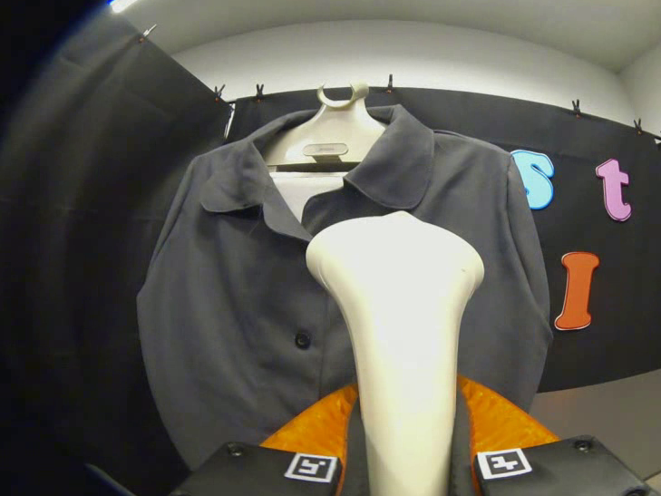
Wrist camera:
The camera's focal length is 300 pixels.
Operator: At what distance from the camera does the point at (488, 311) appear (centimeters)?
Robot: Roughly 23.6 cm
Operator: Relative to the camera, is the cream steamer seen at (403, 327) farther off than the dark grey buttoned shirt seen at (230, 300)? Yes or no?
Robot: No
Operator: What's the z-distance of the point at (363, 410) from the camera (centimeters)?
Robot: Roughly 10.2 cm
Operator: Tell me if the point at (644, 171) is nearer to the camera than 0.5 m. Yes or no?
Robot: No
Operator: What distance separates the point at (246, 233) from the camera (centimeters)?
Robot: Roughly 31.0 cm
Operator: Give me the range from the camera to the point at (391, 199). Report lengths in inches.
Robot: Roughly 10.4 in
